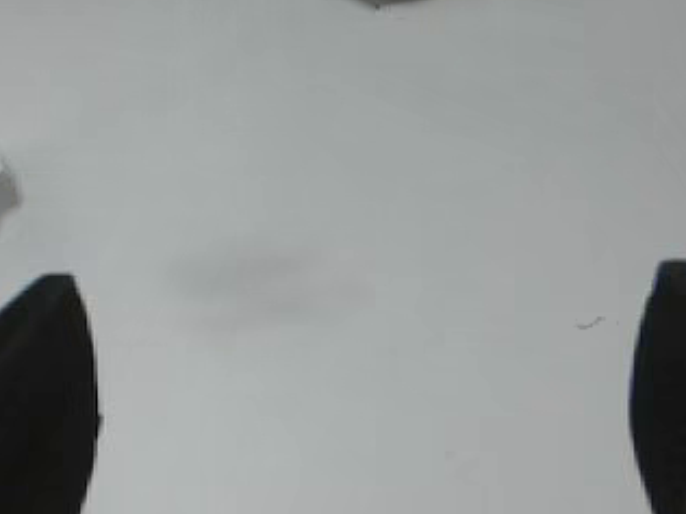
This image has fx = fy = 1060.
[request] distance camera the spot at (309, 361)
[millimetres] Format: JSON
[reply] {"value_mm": 364}
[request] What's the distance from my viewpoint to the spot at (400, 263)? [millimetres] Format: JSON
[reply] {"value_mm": 382}
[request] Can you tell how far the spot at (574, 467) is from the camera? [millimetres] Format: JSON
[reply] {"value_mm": 340}
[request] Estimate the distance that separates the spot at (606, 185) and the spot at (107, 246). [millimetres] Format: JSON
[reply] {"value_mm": 185}
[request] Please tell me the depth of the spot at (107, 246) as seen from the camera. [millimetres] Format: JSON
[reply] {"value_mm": 393}
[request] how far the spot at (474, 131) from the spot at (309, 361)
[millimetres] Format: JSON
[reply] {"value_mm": 114}
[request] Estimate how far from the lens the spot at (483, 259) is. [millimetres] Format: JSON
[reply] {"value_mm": 381}
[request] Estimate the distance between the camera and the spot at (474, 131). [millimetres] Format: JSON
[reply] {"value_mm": 411}
